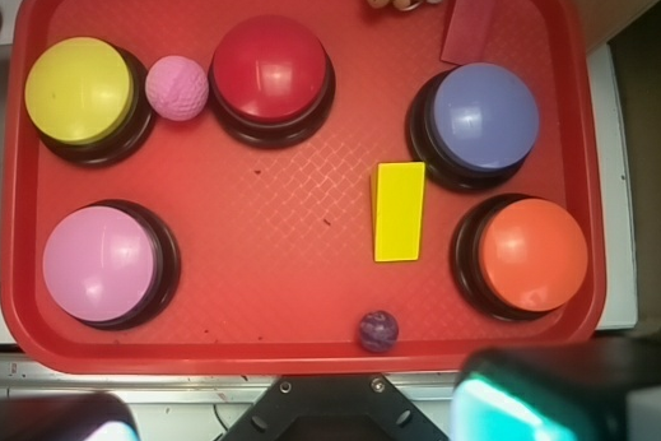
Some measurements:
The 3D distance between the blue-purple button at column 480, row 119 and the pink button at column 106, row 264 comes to 9.8 in.
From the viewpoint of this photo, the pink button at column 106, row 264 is 9.8 in away.
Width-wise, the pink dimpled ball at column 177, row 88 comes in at 1.5 in.
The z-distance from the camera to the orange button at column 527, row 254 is 10.0 in.
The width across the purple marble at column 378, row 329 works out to 1.0 in.
